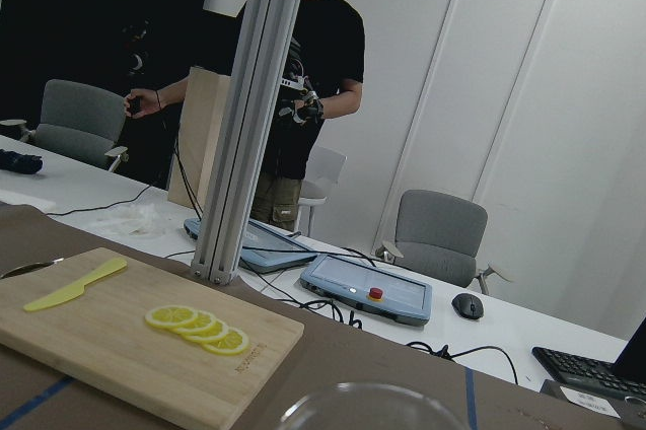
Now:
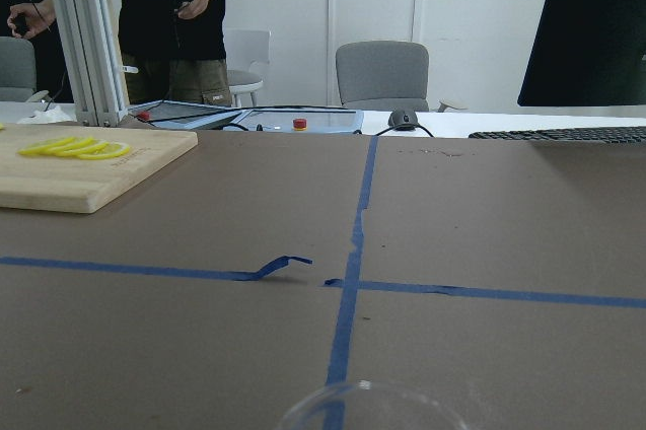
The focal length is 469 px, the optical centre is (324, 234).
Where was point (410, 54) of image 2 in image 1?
[470, 213]
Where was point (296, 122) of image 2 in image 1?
[373, 291]
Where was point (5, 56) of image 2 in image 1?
[100, 108]
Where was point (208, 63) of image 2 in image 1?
[288, 181]
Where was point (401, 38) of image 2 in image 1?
[464, 193]
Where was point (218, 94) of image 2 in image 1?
[287, 209]
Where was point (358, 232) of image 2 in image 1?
out of view
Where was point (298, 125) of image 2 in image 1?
[374, 295]
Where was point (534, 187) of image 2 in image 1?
out of view
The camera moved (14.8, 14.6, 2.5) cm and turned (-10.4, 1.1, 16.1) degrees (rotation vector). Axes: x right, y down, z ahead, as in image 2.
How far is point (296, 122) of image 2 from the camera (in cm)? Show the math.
Same point in image 1: (373, 291)
Lens distortion: small
With the camera's turn undone = (373, 291) rotated by (10.4, -1.1, -16.1) degrees = (366, 192)
Disparity in x = 366 - 296 = 70 px
Pixels from centre = 366 - 324 = 42 px
Depth = (focal length * move right - pixels from centre * move ahead) / disparity = (469 * 14.8 - 42 * 2.5) / 70 = (6941.2 - 105) / 70 = 6836.2 / 70 = 97.7 cm
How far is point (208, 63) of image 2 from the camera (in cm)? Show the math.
Same point in image 1: (288, 181)
Lens distortion: small
With the camera's turn undone = (288, 181) rotated by (10.4, -1.1, -16.1) degrees = (252, 107)
Disparity in x = 252 - 208 = 44 px
Pixels from centre = 252 - 324 = -72 px
Depth = (focal length * move right - pixels from centre * move ahead) / disparity = (469 * 14.8 - (-72) * 2.5) / 44 = (6941.2 - (-180)) / 44 = 7121.2 / 44 = 161.8 cm
